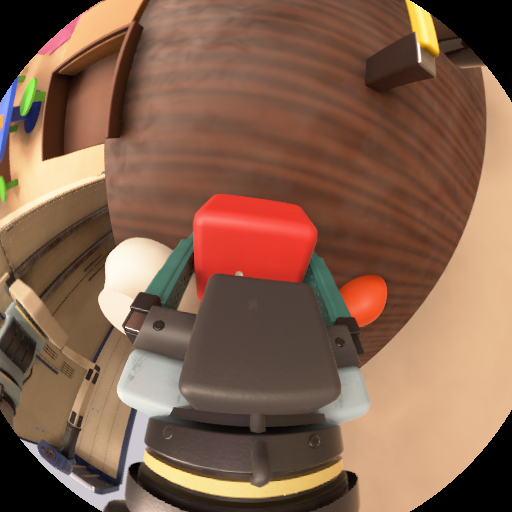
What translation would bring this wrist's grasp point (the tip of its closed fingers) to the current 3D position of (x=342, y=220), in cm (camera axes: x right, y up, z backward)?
(9.5, 2.0, -0.8)

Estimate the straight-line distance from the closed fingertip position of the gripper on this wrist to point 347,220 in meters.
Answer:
0.104

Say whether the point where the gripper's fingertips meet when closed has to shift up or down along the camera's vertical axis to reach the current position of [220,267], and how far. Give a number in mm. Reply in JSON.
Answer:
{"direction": "down", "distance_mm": 25}

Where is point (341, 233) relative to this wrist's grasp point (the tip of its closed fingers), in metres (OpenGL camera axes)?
(0.098, 0.007, -0.016)

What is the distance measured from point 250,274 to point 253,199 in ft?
0.166

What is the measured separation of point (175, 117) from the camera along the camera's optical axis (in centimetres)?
12.0

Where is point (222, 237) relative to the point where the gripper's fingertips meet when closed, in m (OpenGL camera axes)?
(-0.014, -0.009, 0.077)

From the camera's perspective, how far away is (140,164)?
0.142m

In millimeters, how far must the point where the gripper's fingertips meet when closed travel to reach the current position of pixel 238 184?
51

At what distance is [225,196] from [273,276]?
61 millimetres

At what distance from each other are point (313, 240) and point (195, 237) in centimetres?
6.3

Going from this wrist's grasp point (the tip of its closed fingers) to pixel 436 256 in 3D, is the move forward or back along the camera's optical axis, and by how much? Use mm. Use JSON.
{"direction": "forward", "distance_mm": 30}

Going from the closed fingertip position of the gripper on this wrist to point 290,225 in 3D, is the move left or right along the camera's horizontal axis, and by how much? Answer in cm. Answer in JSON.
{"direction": "right", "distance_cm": 2.0}

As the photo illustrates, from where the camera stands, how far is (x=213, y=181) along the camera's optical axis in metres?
0.157

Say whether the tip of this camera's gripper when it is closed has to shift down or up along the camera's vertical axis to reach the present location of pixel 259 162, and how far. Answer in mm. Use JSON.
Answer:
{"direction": "up", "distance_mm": 66}

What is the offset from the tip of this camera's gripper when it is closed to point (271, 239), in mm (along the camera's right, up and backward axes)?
(11, -10, 76)

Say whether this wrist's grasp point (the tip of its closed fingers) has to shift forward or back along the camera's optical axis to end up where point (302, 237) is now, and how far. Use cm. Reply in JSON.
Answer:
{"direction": "back", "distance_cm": 7.7}

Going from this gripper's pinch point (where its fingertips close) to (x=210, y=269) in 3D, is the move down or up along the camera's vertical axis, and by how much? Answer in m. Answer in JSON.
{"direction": "down", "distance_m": 0.026}

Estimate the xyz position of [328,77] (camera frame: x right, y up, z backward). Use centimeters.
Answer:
(6.7, 16.4, -9.7)

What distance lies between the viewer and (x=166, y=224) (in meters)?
0.179
